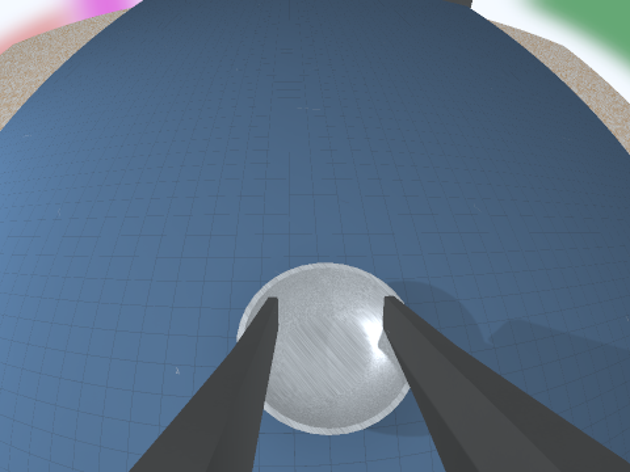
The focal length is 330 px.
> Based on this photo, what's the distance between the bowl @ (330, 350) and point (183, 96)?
Just about 306 millimeters.
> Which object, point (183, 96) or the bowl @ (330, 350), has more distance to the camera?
My answer is point (183, 96).
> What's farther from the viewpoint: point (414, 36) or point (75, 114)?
That's point (414, 36).
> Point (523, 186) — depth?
Close to 270 millimeters.
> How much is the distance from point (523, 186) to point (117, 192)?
~361 millimeters
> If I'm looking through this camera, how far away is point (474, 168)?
It's about 278 millimeters away.
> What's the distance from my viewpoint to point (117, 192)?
It's roughly 235 millimeters from the lens.
